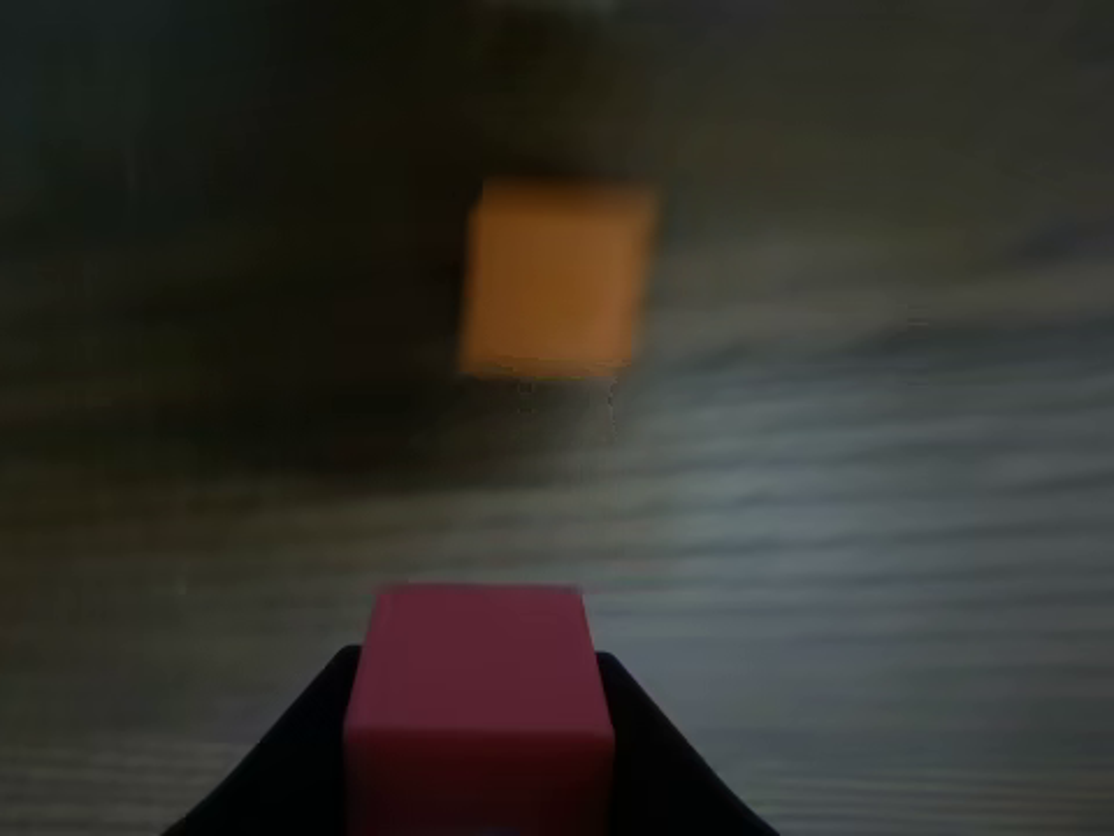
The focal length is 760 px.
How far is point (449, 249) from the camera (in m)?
0.14
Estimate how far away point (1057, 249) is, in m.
0.14
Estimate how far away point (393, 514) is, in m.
0.16
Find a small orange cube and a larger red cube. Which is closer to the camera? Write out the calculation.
Small orange cube: pixel (558, 258), depth ≈ 12.3 cm
Larger red cube: pixel (474, 723), depth ≈ 7.2 cm
Comparison: 7.2 < 12.3
Closer to the camera: larger red cube
